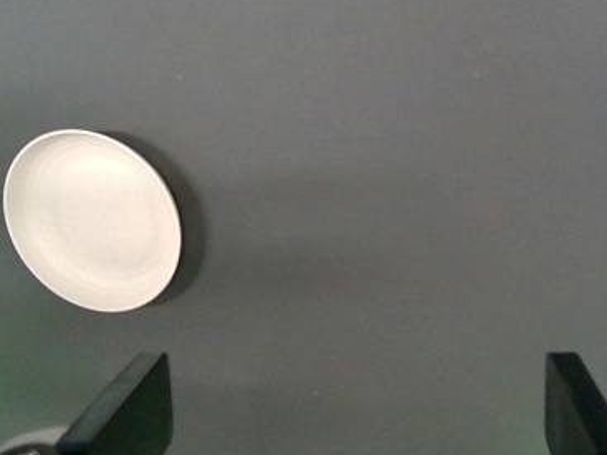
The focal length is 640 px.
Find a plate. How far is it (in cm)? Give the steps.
Position in the image: (91, 214)
Edge pixels: (22, 149), (161, 288)
Size in the image = sqrt((161 - 22)**2 + (288 - 149)**2) = 197 px
True size ~ 19.7 cm
Depth = focal length * true size / size in the image = 640 * 19.7 / 197 = 64.0 cm
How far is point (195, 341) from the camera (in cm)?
69.2
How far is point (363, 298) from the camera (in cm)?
64.2
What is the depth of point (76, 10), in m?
0.612
